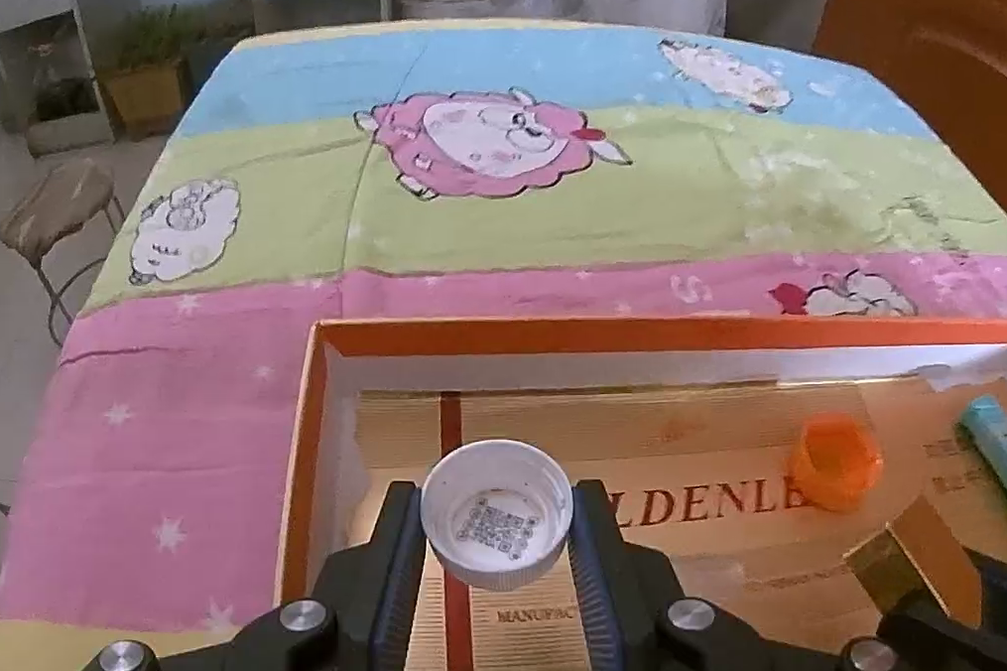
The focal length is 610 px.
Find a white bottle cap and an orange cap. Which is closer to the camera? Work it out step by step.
White bottle cap: pixel (498, 514), depth ≈ 11.9 cm
Orange cap: pixel (838, 463), depth ≈ 17.0 cm
Compare the depths: 11.9 < 17.0
Closer to the camera: white bottle cap
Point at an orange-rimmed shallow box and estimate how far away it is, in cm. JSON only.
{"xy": [665, 335], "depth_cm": 17.5}
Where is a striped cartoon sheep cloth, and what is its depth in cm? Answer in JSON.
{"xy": [506, 145], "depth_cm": 28.8}
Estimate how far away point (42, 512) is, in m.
0.146
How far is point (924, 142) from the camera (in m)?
0.357
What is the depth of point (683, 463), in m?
0.175
